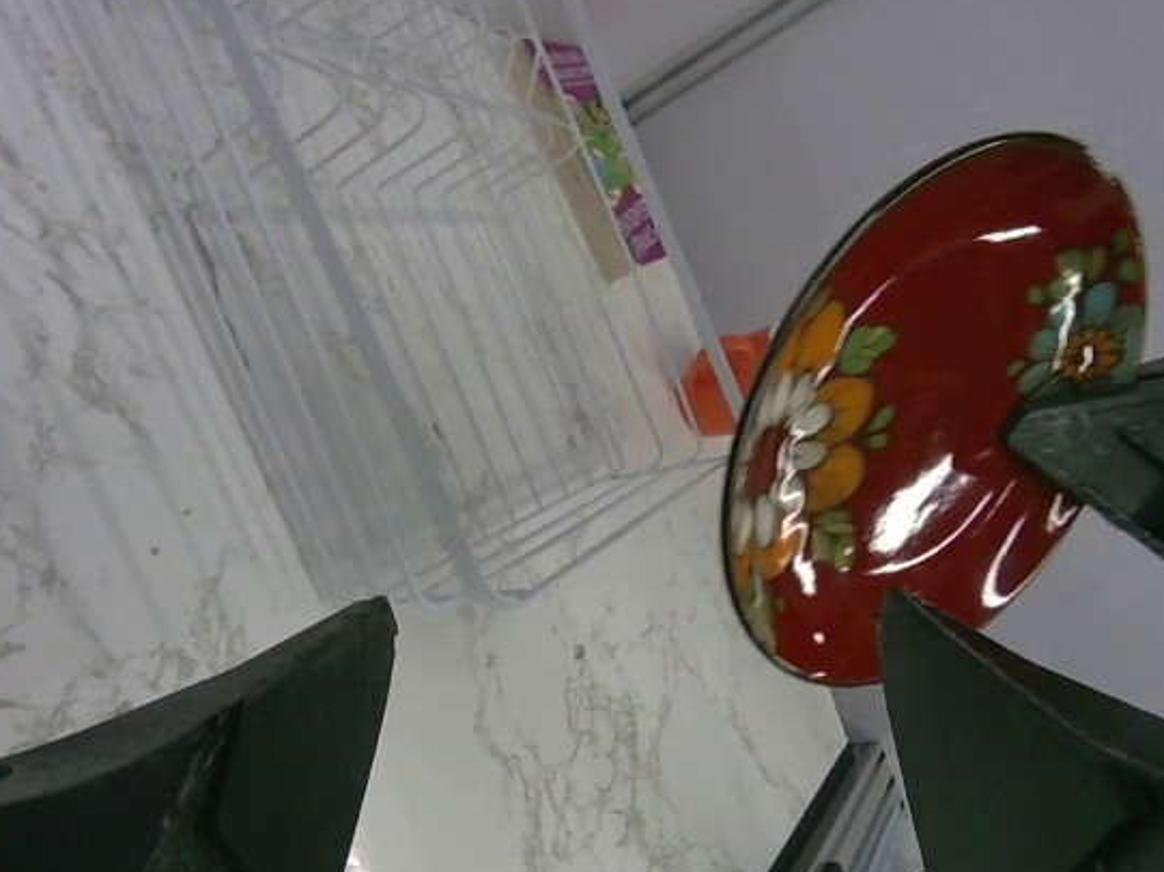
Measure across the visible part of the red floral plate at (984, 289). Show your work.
True size ≈ 15.5 cm
Edge pixels: (819, 681), (1045, 134)
Size in pixels = √((1045 - 819)² + (681 - 134)²) = 592 px
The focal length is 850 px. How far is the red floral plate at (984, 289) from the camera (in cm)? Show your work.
Depth = focal length × true size / size in pixels = 850 × 15.5 / 592 = 22.3 cm
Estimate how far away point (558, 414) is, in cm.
59.7
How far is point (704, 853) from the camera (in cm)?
58.8
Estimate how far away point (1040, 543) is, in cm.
27.7
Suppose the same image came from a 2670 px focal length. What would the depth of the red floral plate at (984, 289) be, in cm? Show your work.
Depth = focal length × true size / size in pixels = 2670 × 15.5 / 592 = 69.9 cm
